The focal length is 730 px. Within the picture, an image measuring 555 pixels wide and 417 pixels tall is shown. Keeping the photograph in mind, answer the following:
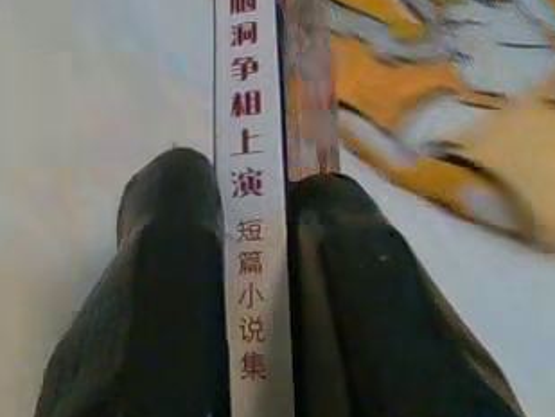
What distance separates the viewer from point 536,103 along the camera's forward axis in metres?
0.512

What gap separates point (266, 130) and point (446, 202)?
1.115ft

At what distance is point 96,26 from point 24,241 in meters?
0.179

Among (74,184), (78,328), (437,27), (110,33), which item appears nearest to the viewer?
(78,328)

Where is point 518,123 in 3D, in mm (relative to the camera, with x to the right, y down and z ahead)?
(150, -54, 476)

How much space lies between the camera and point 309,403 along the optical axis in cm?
7.2

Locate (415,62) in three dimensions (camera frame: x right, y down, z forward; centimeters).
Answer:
(9.9, -10.5, 53.5)

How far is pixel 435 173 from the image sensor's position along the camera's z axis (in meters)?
0.423

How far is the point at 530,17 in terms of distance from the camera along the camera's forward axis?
2.502 feet

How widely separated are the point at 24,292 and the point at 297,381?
0.658 feet

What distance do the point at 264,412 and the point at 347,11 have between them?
505mm

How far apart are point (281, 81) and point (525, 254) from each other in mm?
348

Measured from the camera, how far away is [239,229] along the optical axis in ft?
0.287

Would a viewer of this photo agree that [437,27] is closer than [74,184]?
No

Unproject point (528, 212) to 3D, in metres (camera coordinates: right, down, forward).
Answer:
(0.139, 0.002, 0.428)

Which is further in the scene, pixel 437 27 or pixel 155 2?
pixel 437 27

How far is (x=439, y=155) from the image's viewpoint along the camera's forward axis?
1.403 feet

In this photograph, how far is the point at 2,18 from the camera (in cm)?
37.3

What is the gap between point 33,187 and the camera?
29.5cm

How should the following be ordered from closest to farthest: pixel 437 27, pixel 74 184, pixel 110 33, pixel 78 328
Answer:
pixel 78 328
pixel 74 184
pixel 110 33
pixel 437 27

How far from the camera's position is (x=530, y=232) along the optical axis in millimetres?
428
